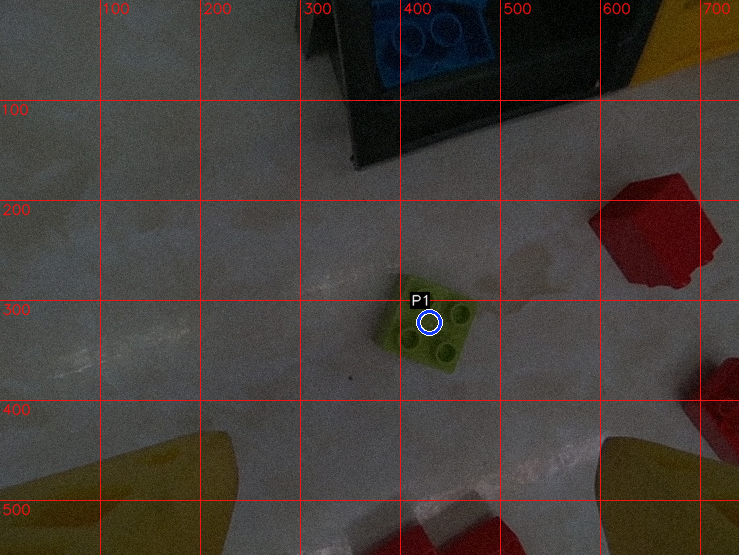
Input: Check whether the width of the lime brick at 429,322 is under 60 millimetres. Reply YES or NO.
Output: YES
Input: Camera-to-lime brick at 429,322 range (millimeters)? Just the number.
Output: 205
